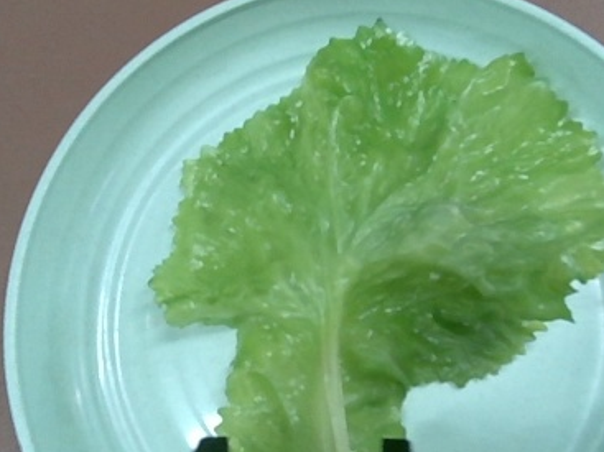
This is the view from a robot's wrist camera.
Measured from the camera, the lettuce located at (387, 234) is 17.3 cm away.
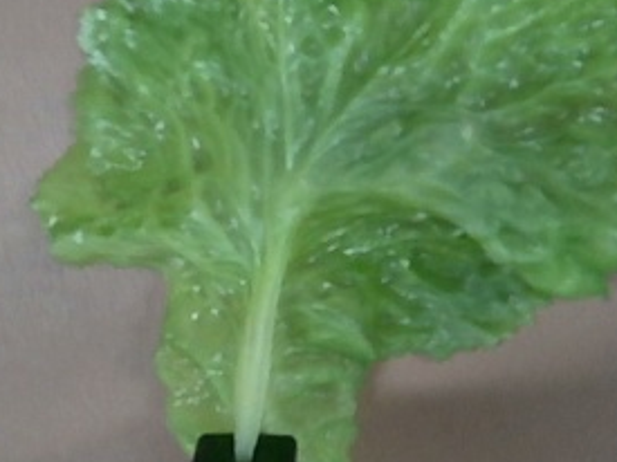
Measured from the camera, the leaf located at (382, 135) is 15.2 cm away.
